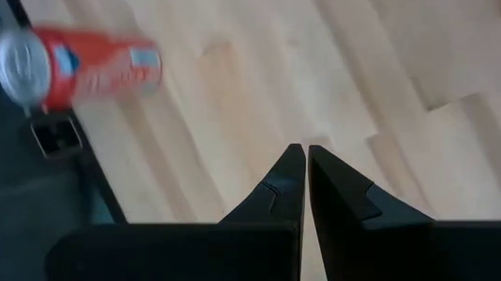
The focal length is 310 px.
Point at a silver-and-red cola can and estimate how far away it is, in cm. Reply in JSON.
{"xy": [63, 67], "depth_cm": 22.3}
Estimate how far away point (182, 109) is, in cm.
33.0
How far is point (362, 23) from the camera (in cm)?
26.3
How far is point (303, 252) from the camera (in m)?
0.31
